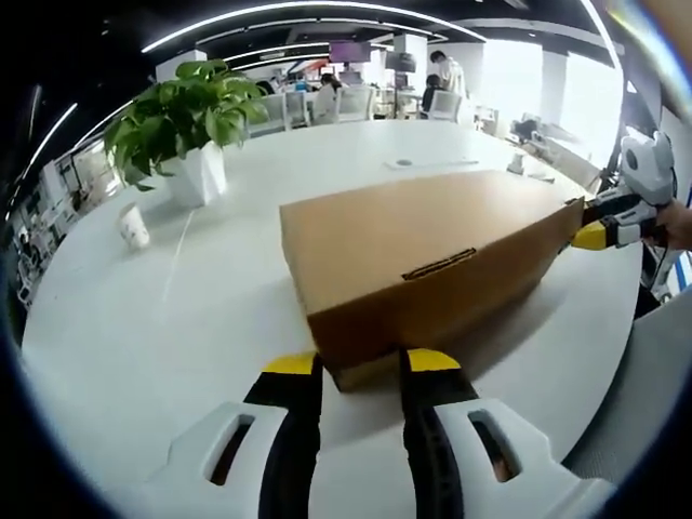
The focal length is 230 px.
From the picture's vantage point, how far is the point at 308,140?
0.714 meters

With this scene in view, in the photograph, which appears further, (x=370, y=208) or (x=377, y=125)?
(x=377, y=125)

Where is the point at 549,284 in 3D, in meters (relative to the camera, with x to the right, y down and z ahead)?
(0.271, 0.048, 0.231)

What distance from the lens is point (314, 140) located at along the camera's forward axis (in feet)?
2.337

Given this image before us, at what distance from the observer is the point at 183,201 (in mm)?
386

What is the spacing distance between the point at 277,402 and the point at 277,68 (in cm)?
691.3

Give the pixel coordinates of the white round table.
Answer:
(130,335)

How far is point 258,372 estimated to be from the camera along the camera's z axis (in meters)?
0.175

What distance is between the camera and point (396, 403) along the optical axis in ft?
0.508

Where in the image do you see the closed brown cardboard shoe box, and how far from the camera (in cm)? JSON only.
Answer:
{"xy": [427, 260], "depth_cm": 9.8}

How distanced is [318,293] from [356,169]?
449mm

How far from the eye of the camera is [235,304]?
9.11 inches

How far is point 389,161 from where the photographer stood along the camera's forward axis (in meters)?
0.528

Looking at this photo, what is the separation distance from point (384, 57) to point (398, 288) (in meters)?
4.015

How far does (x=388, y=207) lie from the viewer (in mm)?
151

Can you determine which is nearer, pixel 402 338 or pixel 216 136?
pixel 402 338

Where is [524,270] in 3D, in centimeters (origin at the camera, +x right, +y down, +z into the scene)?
(13.2, 1.6, 14.2)

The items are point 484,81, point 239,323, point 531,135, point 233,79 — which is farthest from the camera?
point 484,81

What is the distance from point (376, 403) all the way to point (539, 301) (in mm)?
231
